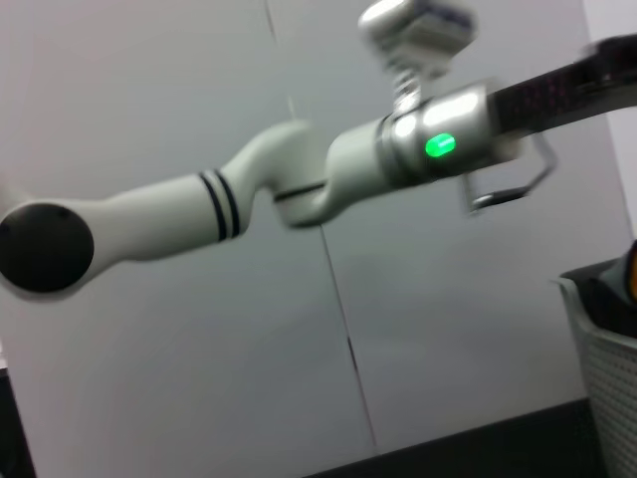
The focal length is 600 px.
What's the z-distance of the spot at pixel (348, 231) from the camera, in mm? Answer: about 775mm
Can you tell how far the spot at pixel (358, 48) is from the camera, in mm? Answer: about 755mm
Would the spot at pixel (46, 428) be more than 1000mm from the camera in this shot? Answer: no
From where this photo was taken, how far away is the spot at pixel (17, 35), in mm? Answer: about 689mm
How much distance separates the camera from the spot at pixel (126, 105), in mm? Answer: about 716mm
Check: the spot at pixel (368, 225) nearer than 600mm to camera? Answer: no
